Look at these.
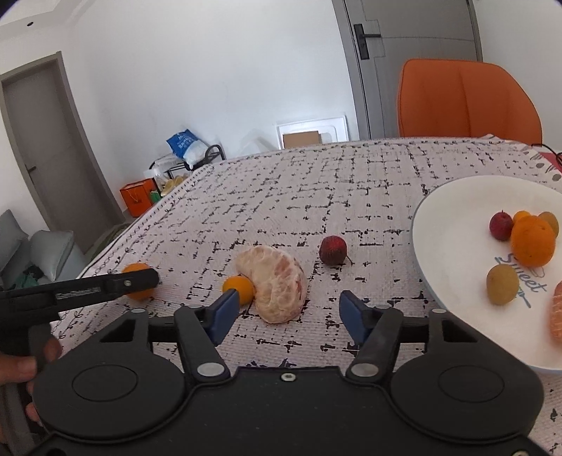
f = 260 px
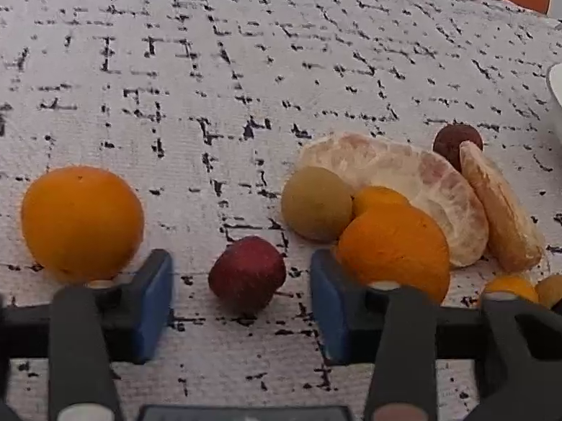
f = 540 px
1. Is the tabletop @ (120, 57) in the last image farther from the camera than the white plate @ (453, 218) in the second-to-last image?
yes
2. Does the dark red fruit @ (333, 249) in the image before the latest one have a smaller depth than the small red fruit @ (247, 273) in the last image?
no
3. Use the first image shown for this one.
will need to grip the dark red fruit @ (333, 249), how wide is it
0.023 m
